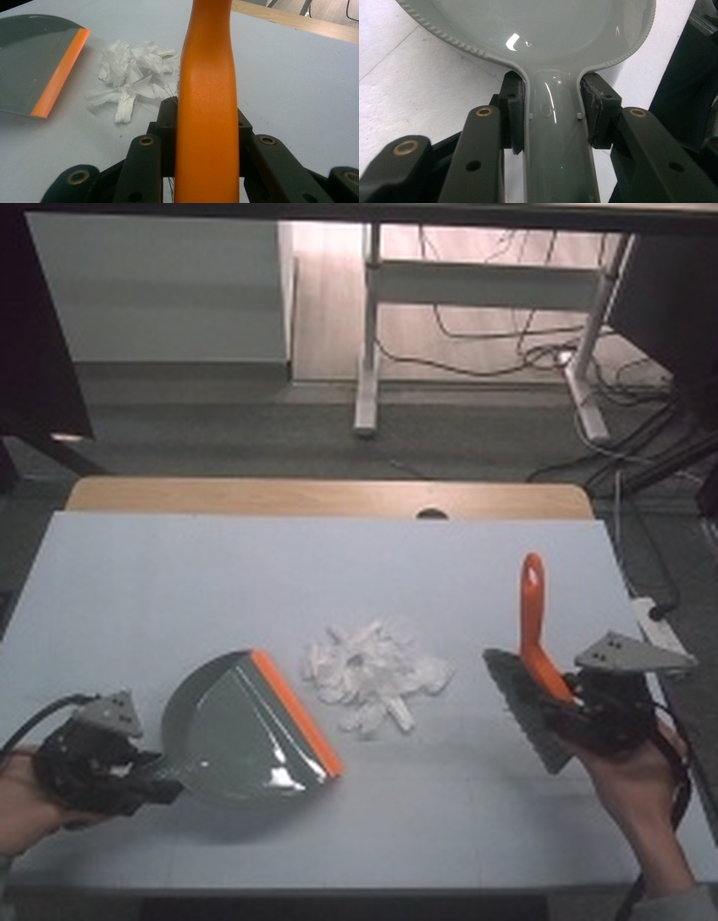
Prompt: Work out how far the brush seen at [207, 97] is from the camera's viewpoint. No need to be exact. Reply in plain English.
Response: Maybe 7 centimetres.

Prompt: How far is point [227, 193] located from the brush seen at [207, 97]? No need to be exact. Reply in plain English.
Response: About 4 centimetres, straight-line.

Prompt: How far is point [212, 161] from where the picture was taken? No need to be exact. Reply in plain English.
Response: It's about 7 centimetres away.

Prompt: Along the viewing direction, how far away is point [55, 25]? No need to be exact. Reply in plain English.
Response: Somewhere near 30 centimetres.

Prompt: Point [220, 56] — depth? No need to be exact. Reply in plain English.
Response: I'd say 8 centimetres.

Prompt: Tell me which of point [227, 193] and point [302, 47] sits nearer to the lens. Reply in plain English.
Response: Point [227, 193] is nearer the lens.

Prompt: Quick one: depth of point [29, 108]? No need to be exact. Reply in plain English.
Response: It's about 23 centimetres away.

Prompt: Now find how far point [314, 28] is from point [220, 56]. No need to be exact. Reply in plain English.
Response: Roughly 41 centimetres.

